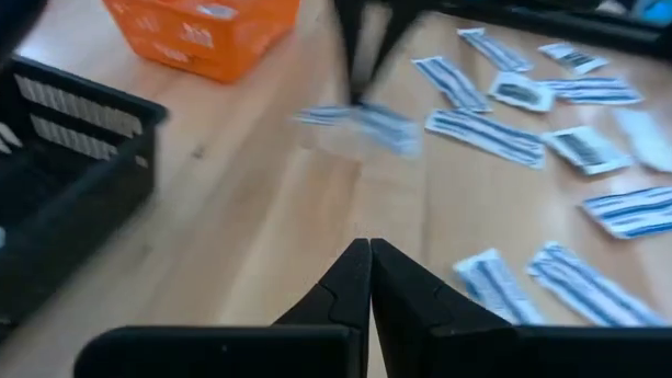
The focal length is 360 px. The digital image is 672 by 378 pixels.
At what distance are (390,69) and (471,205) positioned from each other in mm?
166

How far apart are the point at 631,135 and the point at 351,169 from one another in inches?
10.19

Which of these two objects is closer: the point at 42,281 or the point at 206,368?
the point at 206,368

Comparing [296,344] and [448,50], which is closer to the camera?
[296,344]

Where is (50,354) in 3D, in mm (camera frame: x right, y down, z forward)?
(-117, 68, 143)

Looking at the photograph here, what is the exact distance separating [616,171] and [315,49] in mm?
275

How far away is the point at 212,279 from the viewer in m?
0.174

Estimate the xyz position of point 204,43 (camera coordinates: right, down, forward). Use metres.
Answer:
(-0.096, -0.106, 0.259)

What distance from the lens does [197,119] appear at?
10.00 inches

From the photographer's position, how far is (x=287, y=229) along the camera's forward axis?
0.199 m

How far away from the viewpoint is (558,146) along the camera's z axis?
0.909ft

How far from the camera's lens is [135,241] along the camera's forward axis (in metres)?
0.183

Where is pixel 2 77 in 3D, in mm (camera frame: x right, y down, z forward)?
(-177, -59, 189)

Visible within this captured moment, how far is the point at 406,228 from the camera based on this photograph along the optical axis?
0.209 m

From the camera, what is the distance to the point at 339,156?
24.5 cm

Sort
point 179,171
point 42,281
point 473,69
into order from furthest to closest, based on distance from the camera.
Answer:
1. point 473,69
2. point 179,171
3. point 42,281

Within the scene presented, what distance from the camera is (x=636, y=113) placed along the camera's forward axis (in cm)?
33.1

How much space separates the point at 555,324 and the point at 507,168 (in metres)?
0.114

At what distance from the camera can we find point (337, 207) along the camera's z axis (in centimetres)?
21.4

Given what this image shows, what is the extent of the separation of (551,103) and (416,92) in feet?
0.429

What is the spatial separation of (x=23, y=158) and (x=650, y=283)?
372 millimetres

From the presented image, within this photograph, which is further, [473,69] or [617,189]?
[473,69]

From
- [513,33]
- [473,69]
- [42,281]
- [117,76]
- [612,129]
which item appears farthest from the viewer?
[513,33]
